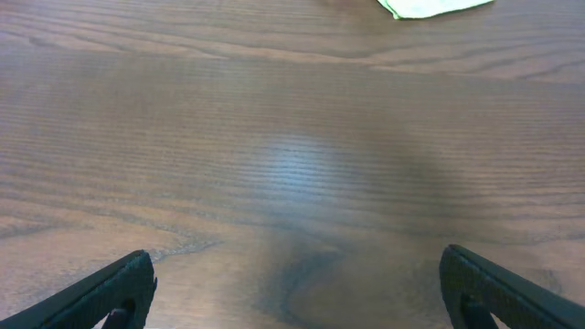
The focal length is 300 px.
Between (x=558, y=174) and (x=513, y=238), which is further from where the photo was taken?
(x=558, y=174)

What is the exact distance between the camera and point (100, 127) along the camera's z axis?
0.245 meters

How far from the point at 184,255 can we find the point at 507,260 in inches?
8.31

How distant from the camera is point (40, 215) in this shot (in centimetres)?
20.4

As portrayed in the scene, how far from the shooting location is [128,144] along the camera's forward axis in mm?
236

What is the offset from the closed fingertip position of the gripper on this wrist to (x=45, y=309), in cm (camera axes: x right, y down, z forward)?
(-5.0, -0.5, -3.4)

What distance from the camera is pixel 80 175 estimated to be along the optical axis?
0.220 meters

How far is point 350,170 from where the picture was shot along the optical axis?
227 millimetres

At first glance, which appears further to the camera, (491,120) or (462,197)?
(491,120)

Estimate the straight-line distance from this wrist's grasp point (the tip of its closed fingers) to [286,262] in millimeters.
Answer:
100

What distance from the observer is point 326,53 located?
0.298 metres

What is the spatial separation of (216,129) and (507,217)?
22.9 cm

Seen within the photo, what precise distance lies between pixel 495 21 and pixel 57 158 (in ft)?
1.492

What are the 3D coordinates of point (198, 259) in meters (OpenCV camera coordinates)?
(-0.058, 0.062, 0.190)

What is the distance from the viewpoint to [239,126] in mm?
248

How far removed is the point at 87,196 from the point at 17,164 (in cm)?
6.7

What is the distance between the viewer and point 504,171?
228mm

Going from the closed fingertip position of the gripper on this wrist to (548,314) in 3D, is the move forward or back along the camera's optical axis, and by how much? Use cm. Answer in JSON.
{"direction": "back", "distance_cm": 3.8}

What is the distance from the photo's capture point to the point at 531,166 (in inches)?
9.09

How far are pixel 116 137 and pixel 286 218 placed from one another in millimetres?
155

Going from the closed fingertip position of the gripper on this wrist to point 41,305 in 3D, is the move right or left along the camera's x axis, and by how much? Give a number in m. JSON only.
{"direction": "left", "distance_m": 0.052}

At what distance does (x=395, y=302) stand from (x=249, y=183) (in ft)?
0.408

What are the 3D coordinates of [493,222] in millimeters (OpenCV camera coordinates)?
(143, 42, 206)

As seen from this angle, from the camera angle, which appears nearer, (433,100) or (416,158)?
(416,158)

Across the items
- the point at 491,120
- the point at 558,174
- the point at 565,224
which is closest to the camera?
the point at 565,224

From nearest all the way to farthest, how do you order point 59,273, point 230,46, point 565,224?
point 59,273, point 565,224, point 230,46

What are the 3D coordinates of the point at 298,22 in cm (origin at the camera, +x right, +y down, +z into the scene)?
(1.0, -15.5, 32.5)
